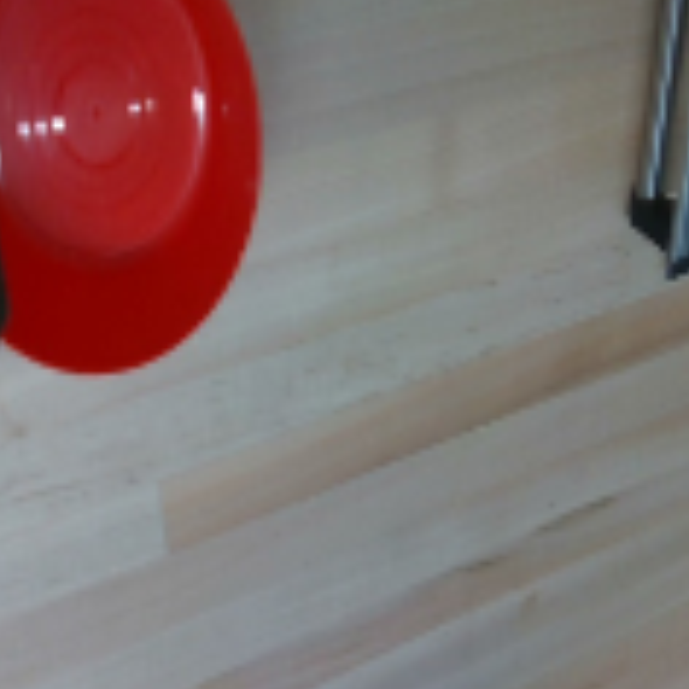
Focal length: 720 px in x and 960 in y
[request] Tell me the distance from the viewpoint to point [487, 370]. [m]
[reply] 0.415 m.
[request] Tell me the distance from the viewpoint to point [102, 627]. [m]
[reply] 0.384 m.
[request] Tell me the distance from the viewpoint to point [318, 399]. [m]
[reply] 0.382 m.
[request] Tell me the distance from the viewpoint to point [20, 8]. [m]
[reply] 0.274 m.
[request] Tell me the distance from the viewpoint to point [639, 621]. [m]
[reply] 0.551 m.
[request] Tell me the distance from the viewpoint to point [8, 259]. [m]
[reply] 0.295 m.
